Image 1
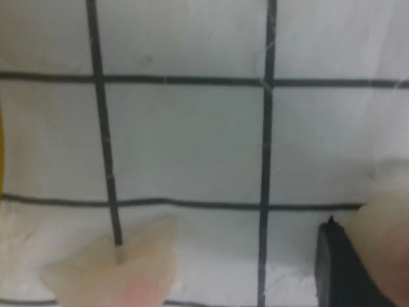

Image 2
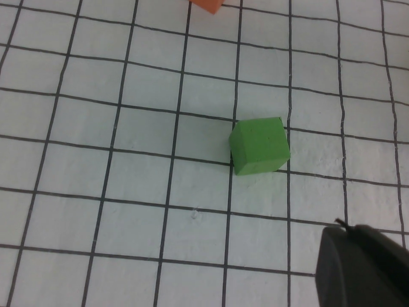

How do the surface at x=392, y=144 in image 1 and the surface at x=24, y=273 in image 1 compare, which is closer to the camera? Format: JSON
{"estimate": "surface at x=392, y=144 in image 1"}

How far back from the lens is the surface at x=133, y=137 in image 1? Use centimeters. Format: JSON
{"estimate_cm": 12.0}

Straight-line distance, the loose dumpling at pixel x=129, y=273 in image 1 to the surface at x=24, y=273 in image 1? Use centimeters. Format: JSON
{"estimate_cm": 4.2}

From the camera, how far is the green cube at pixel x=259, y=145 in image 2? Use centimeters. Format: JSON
{"estimate_cm": 28.2}

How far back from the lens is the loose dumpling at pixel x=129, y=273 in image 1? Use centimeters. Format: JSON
{"estimate_cm": 12.3}

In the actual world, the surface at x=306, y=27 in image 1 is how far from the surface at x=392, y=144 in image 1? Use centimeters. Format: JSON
{"estimate_cm": 4.4}

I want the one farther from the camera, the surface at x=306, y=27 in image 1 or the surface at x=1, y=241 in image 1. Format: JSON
{"estimate": "surface at x=1, y=241 in image 1"}

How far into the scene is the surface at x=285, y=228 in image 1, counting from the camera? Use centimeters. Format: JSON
{"estimate_cm": 12.5}

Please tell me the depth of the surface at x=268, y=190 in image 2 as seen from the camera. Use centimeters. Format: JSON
{"estimate_cm": 31.0}

